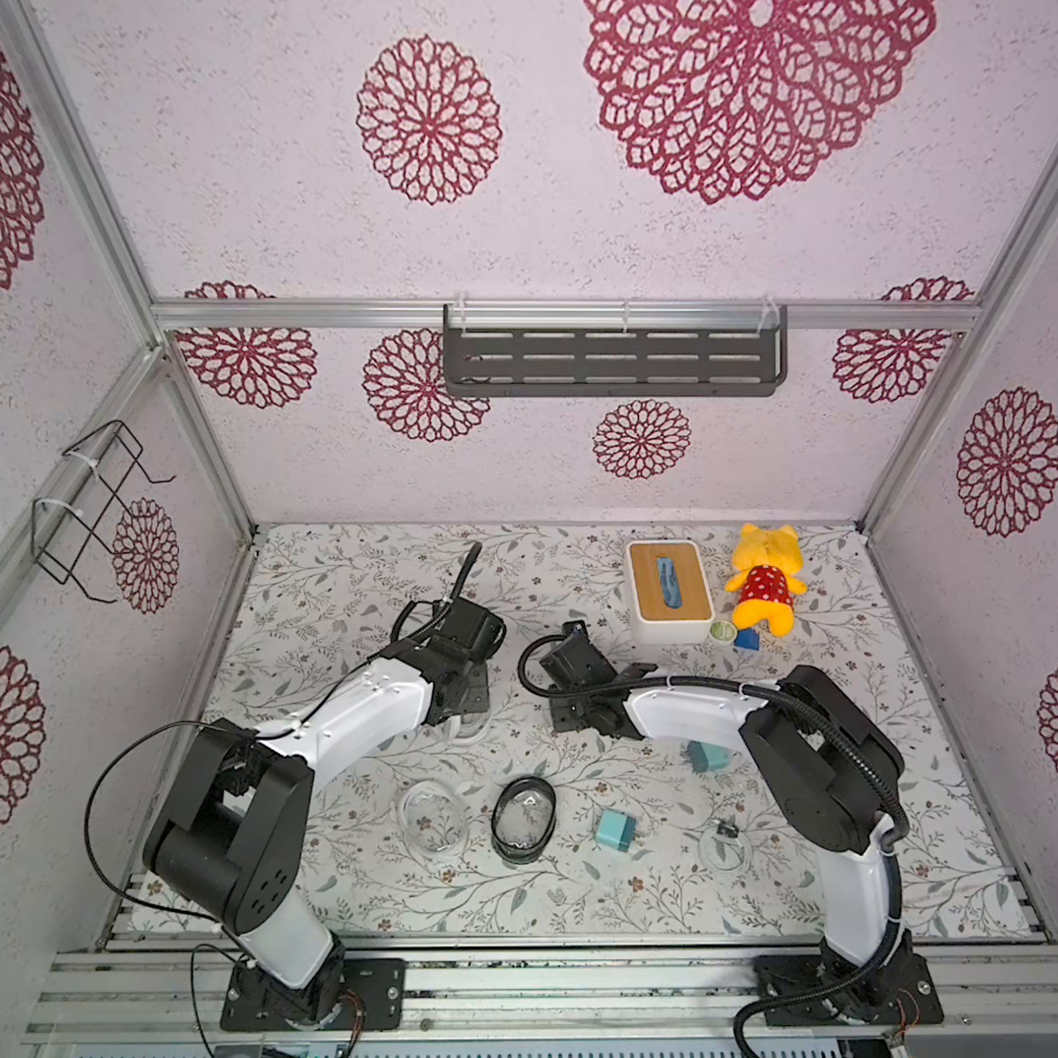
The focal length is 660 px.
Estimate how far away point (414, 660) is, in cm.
65.5
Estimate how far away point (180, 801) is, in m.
0.473
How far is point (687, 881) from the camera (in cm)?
83.9
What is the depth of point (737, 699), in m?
0.590
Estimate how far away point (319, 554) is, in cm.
119.9
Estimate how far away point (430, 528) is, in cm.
124.3
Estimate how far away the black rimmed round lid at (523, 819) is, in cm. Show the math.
Edges: (523, 775), (523, 863)
True size ~ 11.0 cm
Apparent size = 863 - 775 = 88 px
Distance = focal length * true size / apparent size = 660 * 11.0 / 88 = 82.5 cm
